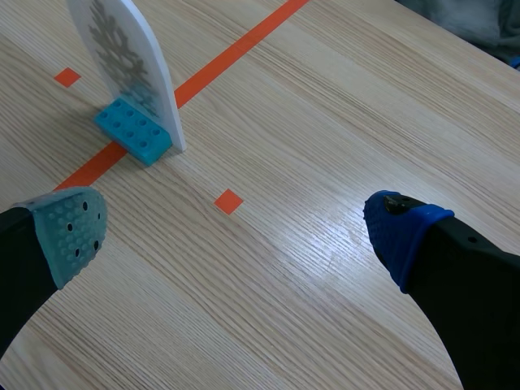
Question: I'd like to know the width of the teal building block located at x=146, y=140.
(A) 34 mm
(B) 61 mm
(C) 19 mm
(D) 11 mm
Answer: (A)

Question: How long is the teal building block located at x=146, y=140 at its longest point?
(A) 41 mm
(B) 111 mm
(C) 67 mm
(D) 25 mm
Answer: (C)

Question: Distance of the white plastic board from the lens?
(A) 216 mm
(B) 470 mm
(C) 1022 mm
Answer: (A)

